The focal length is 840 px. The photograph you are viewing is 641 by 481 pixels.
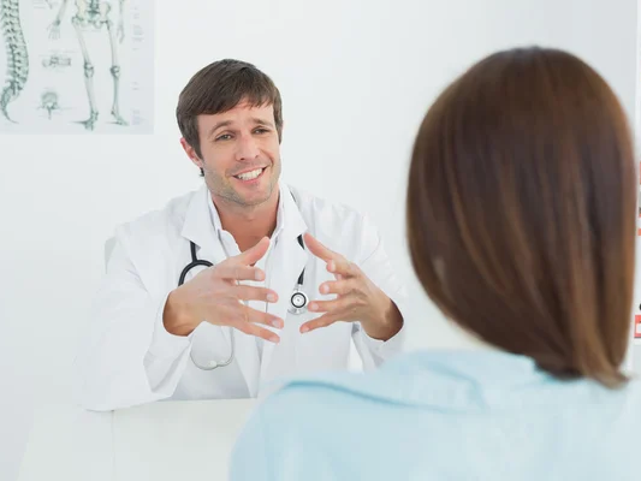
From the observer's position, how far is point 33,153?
2.52m

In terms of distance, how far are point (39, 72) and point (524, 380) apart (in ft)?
7.25

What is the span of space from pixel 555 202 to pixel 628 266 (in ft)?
0.30

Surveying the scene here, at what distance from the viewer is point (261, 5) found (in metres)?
2.61

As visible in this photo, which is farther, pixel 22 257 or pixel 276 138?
pixel 22 257

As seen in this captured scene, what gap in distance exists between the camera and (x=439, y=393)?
609mm

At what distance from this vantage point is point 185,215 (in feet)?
6.57

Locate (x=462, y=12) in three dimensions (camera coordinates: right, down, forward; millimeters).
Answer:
(464, -745, 2749)

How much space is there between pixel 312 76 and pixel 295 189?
0.66 m

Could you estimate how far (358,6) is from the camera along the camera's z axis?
8.79ft

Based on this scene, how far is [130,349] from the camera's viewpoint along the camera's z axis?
1647 mm

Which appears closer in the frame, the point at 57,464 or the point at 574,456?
the point at 574,456

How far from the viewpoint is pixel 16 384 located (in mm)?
2591

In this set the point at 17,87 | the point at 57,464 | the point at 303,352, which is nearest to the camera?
the point at 57,464

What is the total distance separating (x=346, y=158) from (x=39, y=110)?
3.12 feet

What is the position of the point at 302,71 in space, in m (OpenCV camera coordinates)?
(-0.06, -0.53, 2.66)

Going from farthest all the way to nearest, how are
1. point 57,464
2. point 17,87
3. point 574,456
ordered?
point 17,87
point 57,464
point 574,456

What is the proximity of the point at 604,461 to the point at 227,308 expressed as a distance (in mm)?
935

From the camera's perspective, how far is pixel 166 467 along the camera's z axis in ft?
4.19

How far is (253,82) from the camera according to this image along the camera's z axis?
1.97 metres

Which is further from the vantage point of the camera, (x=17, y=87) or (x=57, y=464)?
(x=17, y=87)

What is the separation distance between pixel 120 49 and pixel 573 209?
7.02 ft

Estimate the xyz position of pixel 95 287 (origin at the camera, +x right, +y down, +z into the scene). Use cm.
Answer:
(-69, 14, 259)
